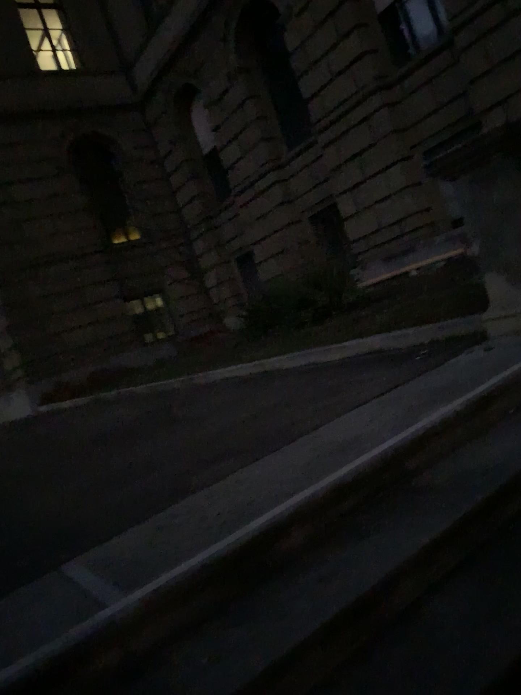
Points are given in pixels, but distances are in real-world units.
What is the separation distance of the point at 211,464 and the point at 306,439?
20.8 inches

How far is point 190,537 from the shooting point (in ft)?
5.94

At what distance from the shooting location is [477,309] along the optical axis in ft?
12.7

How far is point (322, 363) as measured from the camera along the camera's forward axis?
468 cm

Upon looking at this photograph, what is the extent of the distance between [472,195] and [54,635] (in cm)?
284

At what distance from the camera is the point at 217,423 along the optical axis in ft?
12.7

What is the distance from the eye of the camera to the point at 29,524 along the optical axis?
285 centimetres

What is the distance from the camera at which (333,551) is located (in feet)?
5.58

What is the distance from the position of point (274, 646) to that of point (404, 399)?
1489mm

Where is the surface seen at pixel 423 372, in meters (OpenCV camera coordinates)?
(0.88, 0.17, 3.09)

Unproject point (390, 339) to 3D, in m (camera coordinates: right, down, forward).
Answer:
(0.98, 0.00, 4.28)

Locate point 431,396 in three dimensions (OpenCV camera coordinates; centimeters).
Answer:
(75, 25, 250)

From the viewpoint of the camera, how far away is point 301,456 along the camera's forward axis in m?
2.29

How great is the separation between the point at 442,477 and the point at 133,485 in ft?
5.25

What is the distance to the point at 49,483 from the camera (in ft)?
12.8

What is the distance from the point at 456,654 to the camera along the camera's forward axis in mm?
1325
